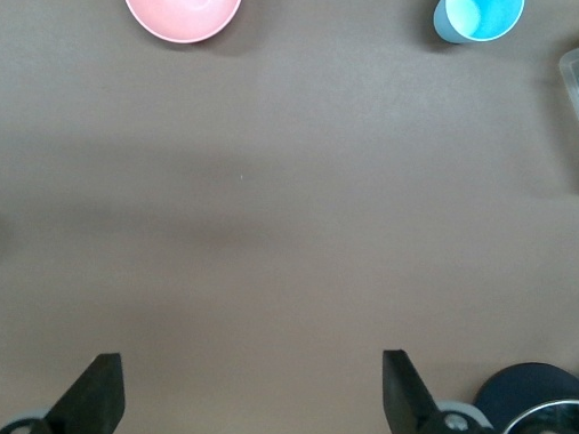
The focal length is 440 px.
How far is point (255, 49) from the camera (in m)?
0.527
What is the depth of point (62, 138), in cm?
56.0
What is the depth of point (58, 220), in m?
0.581
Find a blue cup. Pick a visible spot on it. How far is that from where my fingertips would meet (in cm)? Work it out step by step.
Where the fingertips would meet: pixel (254, 356), depth ≈ 16.4 cm
Blue cup: pixel (480, 8), depth ≈ 49.6 cm
Forward = object depth − fingertip depth = 49.6 − 16.4 = 33.2 cm
Right of the fingertips ≈ 23.3 cm
Down from the fingertips ≈ -27.2 cm
Distance = √(forward² + right² + down²) = √(33.2² + 23.3² + (-27.2)²) = 48.8 cm
